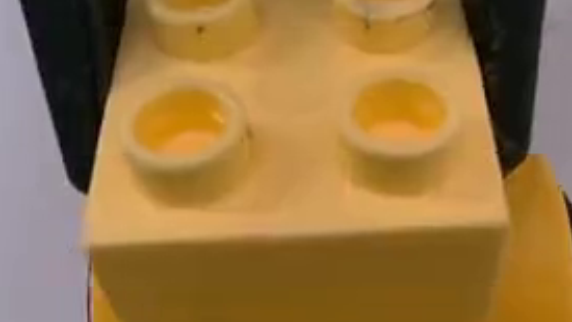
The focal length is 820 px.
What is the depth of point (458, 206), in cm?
6.5
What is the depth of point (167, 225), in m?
0.06
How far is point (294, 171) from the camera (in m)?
0.07
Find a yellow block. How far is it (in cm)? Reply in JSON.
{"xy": [298, 194], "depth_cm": 6.6}
